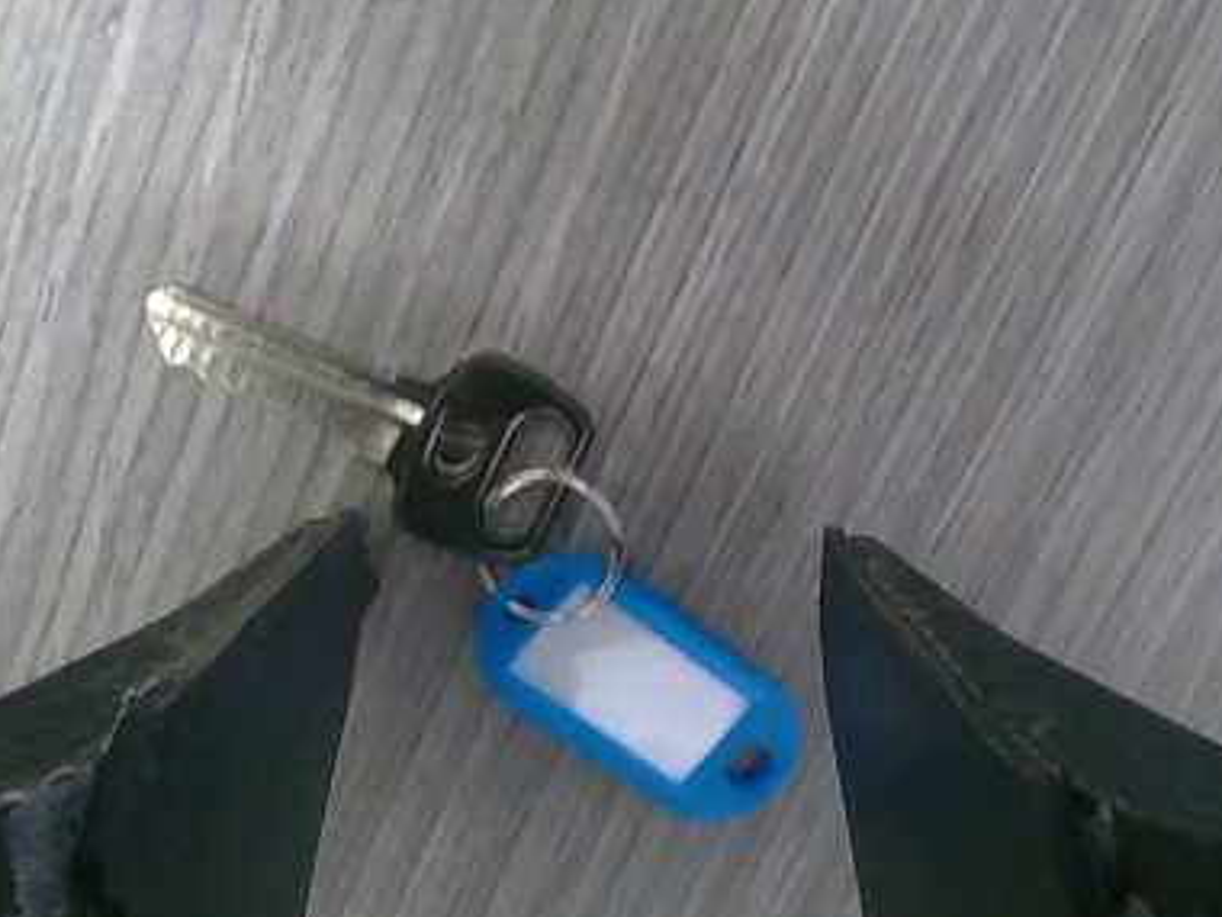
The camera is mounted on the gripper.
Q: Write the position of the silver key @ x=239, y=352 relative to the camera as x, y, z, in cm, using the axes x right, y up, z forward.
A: (-4.2, 0.5, 14.3)
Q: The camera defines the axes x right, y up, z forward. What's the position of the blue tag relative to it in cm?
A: (0.4, -3.6, 15.8)
